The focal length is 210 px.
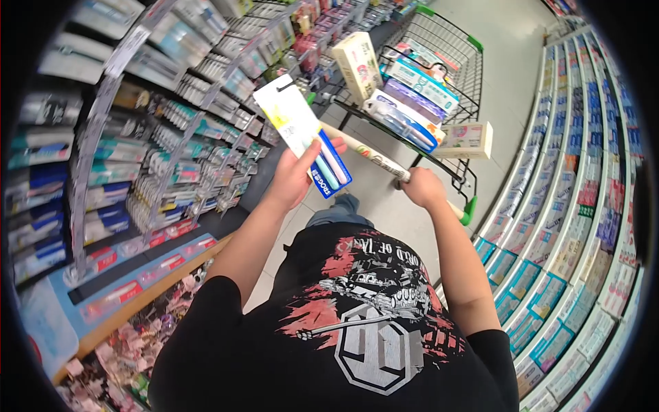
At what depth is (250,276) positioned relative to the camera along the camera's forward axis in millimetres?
350

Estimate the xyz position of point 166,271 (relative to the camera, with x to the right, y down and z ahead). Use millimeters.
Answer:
(-511, 181, 504)

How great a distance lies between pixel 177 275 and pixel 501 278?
1642mm

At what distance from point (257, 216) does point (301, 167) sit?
0.108m

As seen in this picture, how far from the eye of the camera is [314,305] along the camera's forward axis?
0.222m

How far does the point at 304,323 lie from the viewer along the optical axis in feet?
0.647

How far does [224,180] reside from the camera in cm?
89.2

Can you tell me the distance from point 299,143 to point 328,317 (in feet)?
0.904

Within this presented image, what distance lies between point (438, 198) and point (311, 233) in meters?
0.350

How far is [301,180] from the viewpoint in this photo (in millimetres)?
341

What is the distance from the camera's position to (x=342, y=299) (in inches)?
9.60

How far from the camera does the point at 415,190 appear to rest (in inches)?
17.43

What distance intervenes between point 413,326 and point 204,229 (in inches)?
36.43

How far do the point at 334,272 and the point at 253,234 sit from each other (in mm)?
146

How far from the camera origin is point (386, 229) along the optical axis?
1.357 m

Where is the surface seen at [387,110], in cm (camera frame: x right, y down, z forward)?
(15.8, -27.7, 50.2)

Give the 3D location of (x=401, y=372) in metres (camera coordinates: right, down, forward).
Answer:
(0.078, 0.168, 0.167)

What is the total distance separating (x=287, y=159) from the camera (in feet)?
1.121
